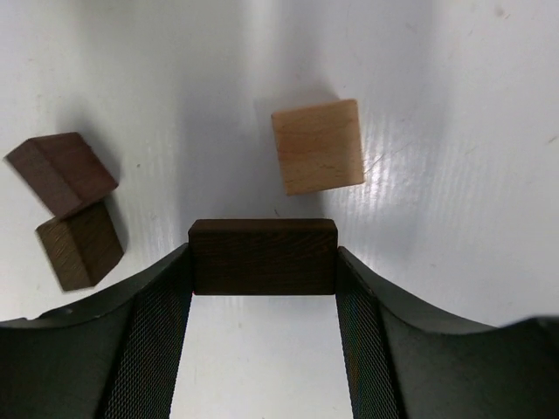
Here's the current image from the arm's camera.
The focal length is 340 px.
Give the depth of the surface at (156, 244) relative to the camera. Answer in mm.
161 millimetres
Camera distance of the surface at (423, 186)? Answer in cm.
15.2 centimetres
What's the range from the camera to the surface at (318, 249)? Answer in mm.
135 millimetres
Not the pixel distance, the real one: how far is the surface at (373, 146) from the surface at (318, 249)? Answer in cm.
5.1 centimetres
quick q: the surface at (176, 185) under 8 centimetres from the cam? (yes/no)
no
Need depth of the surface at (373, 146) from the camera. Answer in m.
0.147 metres
